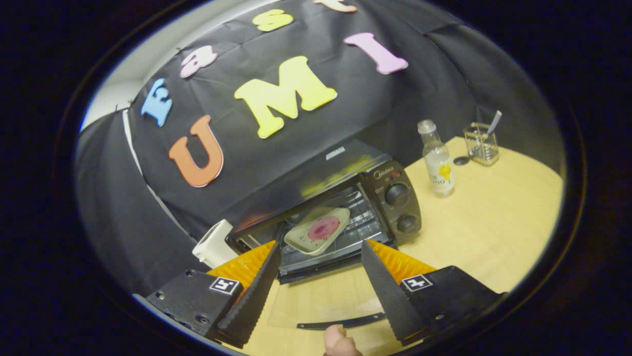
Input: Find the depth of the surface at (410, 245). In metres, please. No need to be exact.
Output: 0.26m
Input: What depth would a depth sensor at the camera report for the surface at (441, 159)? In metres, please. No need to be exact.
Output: 0.27m
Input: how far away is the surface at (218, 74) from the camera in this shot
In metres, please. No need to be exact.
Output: 0.46m
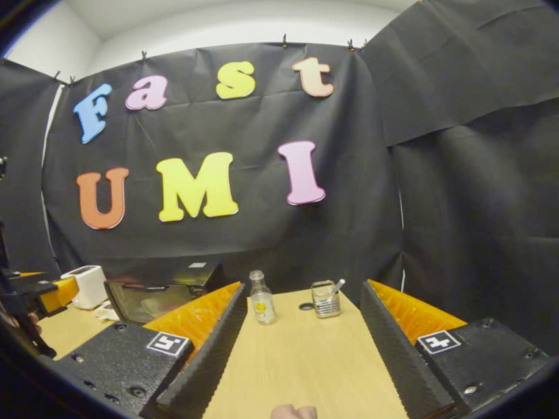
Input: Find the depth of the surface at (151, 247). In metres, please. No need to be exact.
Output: 0.86m
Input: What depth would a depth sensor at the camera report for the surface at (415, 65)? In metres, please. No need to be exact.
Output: 0.61m
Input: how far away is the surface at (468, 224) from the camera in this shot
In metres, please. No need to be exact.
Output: 0.55m
